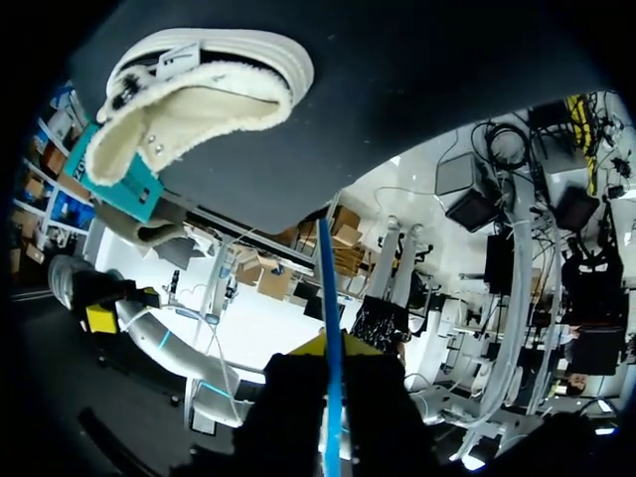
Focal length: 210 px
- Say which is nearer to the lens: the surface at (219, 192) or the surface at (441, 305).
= surface at (219, 192)
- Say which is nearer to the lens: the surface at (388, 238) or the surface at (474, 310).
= surface at (388, 238)
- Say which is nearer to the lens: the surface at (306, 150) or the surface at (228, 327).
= surface at (306, 150)
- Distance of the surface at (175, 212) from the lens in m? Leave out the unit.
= 1.64
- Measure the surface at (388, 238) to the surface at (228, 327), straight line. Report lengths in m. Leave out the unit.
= 2.64
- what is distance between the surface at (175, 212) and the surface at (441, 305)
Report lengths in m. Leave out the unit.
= 5.02
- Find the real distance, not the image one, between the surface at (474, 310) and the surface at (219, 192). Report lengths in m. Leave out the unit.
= 5.79
